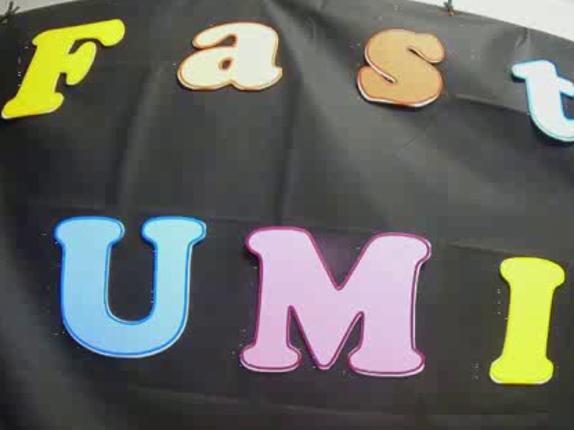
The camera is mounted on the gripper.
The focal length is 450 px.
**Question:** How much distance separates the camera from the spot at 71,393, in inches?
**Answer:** That's 30.8 in.

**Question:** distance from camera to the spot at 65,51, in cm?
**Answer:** Approximately 104.3 cm.

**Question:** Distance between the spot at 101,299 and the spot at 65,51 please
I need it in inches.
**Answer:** Approximately 30.2 in.

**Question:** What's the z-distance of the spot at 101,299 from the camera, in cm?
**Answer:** About 84.3 cm.

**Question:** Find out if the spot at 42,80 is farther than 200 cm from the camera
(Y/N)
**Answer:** N

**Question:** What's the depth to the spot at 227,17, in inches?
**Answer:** Around 41.6 in.

